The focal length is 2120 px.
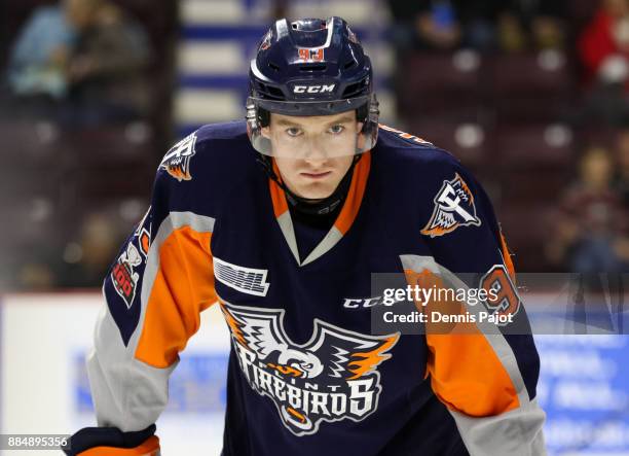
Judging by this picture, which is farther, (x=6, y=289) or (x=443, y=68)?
(x=443, y=68)

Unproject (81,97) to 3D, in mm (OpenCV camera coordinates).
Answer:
(-1413, -792, 12891)

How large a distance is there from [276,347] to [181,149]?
0.48m

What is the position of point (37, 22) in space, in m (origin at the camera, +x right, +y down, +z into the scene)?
(-1.69, -1.26, 12.98)

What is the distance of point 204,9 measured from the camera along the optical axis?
14430 millimetres

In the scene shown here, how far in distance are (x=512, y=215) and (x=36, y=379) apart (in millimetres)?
4882

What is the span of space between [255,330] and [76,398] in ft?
11.8

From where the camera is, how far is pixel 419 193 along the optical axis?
14.2ft

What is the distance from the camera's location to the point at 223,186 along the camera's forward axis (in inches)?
179

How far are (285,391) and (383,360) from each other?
291mm

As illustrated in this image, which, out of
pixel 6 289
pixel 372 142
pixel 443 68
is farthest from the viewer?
pixel 443 68

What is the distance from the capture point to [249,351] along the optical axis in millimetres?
4809

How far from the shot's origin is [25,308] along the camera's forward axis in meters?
8.47

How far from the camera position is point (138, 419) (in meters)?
4.88

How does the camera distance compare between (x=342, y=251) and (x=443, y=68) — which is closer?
(x=342, y=251)

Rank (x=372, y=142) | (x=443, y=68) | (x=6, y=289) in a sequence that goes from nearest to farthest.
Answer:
1. (x=372, y=142)
2. (x=6, y=289)
3. (x=443, y=68)

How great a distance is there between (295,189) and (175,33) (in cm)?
992

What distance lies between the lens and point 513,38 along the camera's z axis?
1362cm

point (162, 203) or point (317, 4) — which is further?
point (317, 4)

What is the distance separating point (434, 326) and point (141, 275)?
0.74 m

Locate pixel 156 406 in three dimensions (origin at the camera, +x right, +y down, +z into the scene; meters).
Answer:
(-0.37, 0.41, 4.92)

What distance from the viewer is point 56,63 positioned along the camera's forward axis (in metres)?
12.8

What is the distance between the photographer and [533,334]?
489 cm
